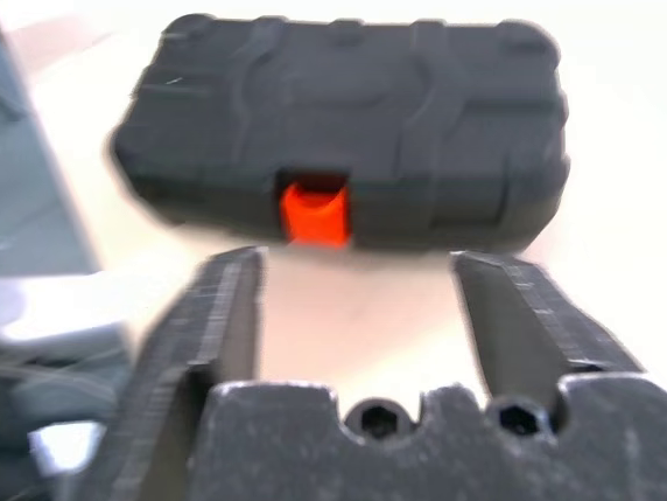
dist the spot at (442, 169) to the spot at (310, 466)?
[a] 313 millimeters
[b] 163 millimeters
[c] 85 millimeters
b
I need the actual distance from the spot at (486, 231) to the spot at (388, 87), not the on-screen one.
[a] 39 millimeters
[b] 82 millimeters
b
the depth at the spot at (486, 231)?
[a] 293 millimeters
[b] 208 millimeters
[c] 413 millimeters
b
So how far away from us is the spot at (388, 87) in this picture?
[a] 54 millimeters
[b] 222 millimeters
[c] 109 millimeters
b
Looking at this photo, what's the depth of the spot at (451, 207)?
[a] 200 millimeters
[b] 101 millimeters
a
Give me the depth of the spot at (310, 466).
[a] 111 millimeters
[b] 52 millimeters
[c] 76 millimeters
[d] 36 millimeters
b
